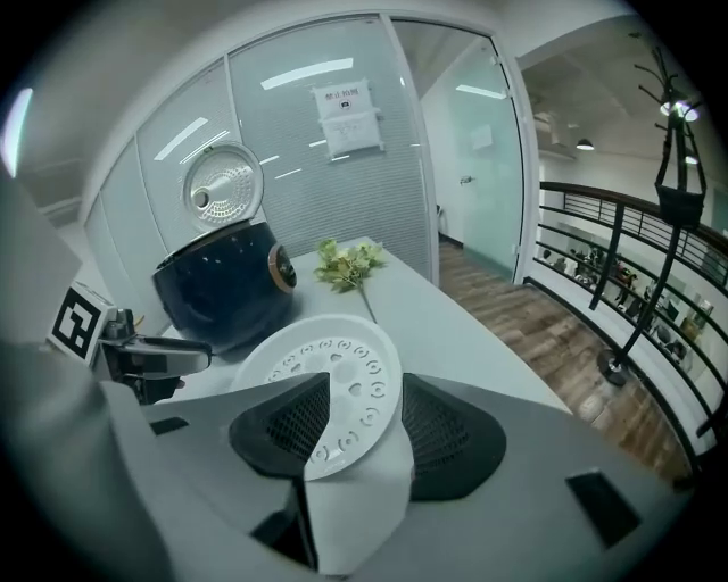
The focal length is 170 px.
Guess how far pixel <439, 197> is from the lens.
Roughly 2371 mm
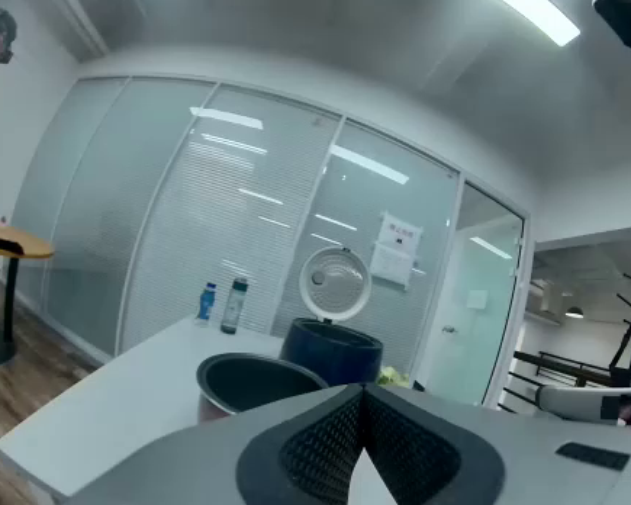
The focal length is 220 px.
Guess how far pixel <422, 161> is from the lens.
Roughly 1625 mm
